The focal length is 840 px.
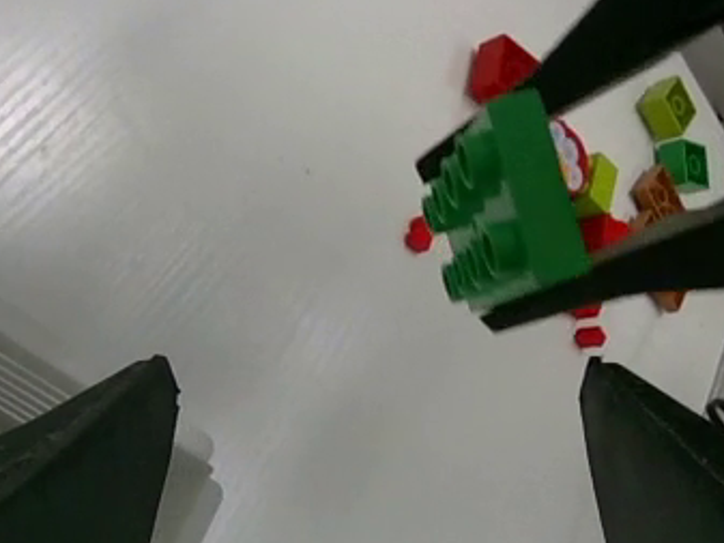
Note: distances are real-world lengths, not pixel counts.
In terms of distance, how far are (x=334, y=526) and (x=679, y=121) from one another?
372mm

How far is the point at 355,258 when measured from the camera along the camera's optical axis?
0.390 metres

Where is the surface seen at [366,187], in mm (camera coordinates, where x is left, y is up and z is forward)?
(-3, 40, 401)

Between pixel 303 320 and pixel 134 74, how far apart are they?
4.81 inches

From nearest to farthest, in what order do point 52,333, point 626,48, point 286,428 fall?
point 626,48, point 52,333, point 286,428

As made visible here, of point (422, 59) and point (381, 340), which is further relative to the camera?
point (422, 59)

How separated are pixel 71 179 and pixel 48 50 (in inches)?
1.89

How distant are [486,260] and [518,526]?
12.82 inches

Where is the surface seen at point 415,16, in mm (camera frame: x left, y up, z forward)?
(-28, 134, 439)

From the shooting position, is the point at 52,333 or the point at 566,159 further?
the point at 566,159

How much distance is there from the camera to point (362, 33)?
1.357 feet

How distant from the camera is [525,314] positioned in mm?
181

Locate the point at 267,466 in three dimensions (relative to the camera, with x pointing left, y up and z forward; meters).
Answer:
(0.038, -0.080, 0.346)

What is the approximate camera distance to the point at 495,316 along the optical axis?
18.5 centimetres

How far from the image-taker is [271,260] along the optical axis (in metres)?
0.362

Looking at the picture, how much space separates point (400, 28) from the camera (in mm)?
431

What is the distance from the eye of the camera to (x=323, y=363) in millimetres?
370

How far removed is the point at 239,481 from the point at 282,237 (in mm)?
104

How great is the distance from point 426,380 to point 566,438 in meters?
0.112

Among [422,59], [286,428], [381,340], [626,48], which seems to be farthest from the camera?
[422,59]

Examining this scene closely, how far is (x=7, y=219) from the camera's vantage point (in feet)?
0.968

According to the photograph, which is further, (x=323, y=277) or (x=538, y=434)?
(x=538, y=434)

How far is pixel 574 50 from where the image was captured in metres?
0.155
